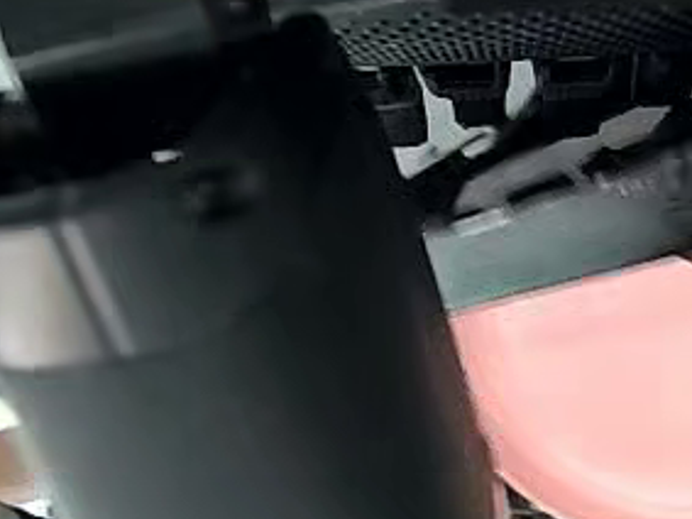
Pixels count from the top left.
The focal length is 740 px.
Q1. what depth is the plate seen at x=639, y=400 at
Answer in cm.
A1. 29.8 centimetres.

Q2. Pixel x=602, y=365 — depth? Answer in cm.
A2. 30.0 centimetres.

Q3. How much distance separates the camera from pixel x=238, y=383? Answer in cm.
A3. 5.3 centimetres.

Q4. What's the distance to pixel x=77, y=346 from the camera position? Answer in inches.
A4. 2.1 inches.

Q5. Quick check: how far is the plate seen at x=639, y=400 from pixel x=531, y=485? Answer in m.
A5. 0.082 metres.

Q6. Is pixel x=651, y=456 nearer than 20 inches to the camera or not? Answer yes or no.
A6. Yes.

